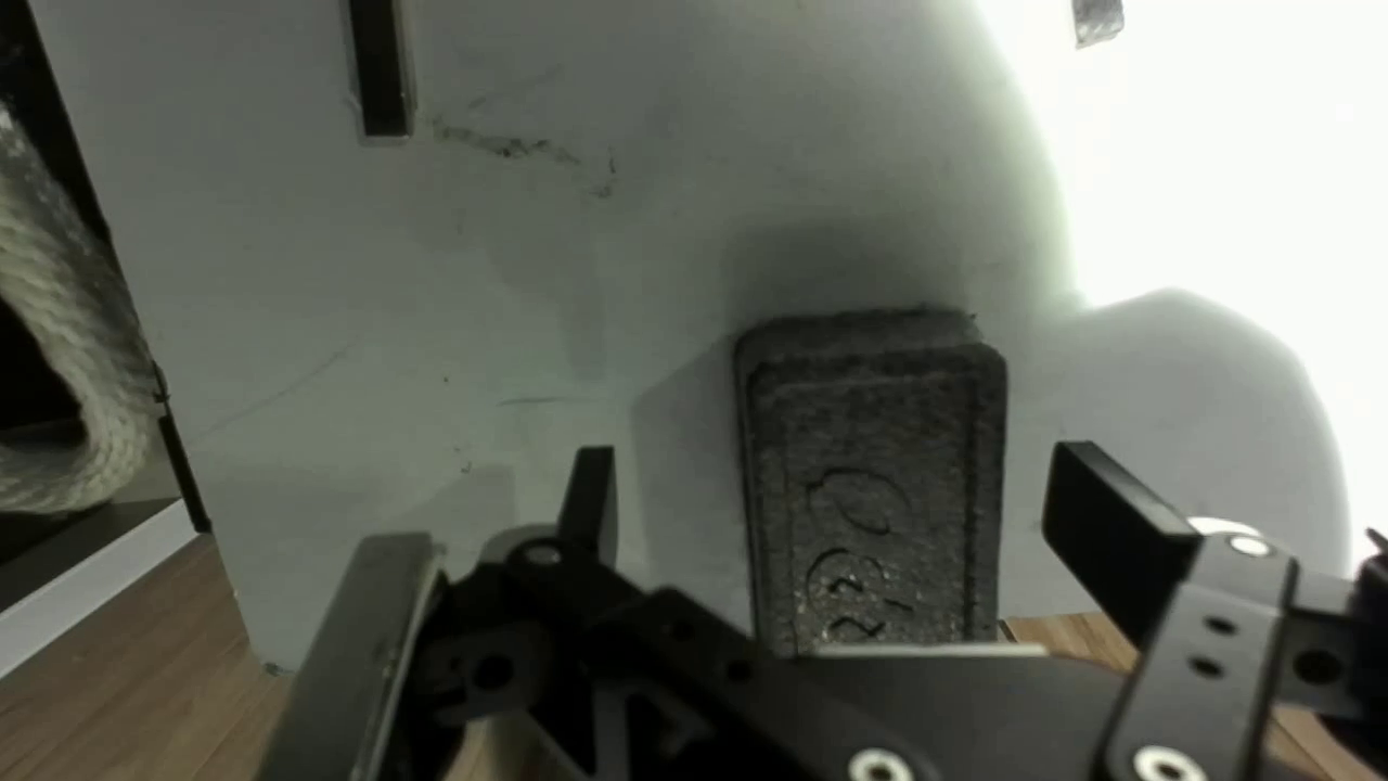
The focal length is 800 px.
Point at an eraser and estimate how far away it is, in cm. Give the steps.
Pixel: (885, 433)
Endpoints: (743, 487), (1003, 471)
Size in the image = sqrt((1003 - 743)**2 + (487 - 471)**2) = 260 px
True size ~ 5.0 cm
Distance = focal length * true size / size in the image = 800 * 5.0 / 260 = 15.4 cm
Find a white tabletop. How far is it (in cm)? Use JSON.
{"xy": [543, 304], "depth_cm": 18.1}
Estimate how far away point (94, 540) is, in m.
1.069
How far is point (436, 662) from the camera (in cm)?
10.7
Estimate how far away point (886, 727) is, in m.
0.082
